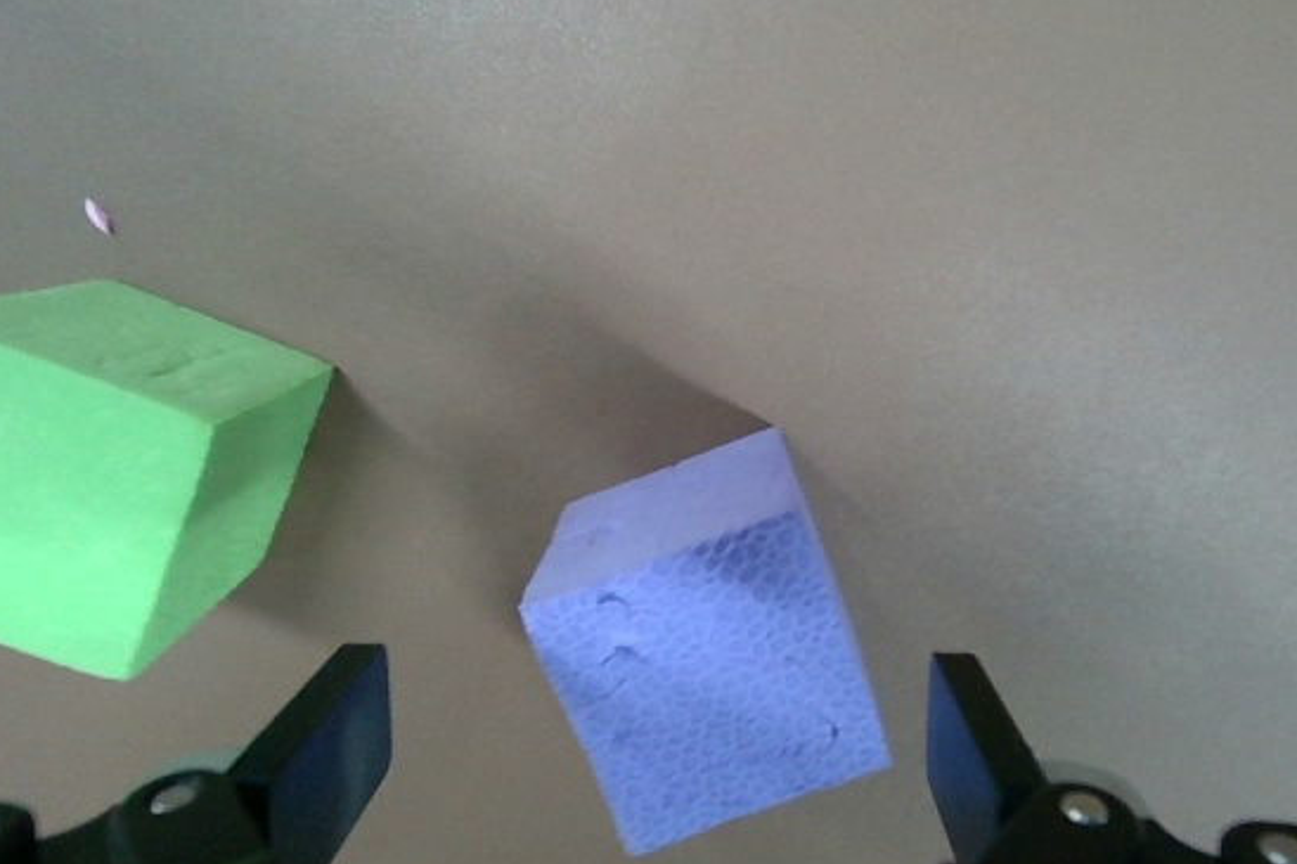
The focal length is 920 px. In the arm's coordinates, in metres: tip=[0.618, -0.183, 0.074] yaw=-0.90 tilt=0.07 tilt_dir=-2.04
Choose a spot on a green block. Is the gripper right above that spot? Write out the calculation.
Green block: at (128, 429)
Spot straight below the gripper: (661, 663)
Error right in the image ≈ -0.099 m
Error up in the image ≈ 0.048 m
Image right, in the arm's axes = (cos(yaw), sin(yaw)) = (cos(-0.90), sin(-0.90)) = (0.622, -0.783)
Image up, in the arm's axes = (-sin(yaw), cos(yaw)) = (0.783, 0.622)
Move = error right × image right + error up × image up = -0.099 × (0.622, -0.783) + 0.048 × (0.783, 0.622) = (-0.024, 0.107) m
Goal = tip + move = (0.618, -0.183) + (-0.024, 0.107) = (0.594, -0.076) m
Length of the move = √((-0.024)² + 0.107²) = 0.110 m
Lined up (within 0.02 m)? 0.110 ≥ 0.02, so no
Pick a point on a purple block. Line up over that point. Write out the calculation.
Purple block: at (680, 607)
Spot straight below the gripper: (661, 663)
Error right in the image ≈ 0.004 m
Error up in the image ≈ 0.011 m
Image right, in the arm's axes = (cos(yaw), sin(yaw)) = (cos(-0.90), sin(-0.90)) = (0.622, -0.783)
Image up, in the arm's axes = (-sin(yaw), cos(yaw)) = (0.783, 0.622)
Move = error right × image right + error up × image up = 0.004 × (0.622, -0.783) + 0.011 × (0.783, 0.622) = (0.011, 0.004) m
Goal = tip + move = (0.618, -0.183) + (0.011, 0.004) = (0.629, -0.179) m
Length of the move = √(0.011² + 0.004²) = 0.012 m
Lined up before the move (within 0.02 m)? 0.012 < 0.02, so yes
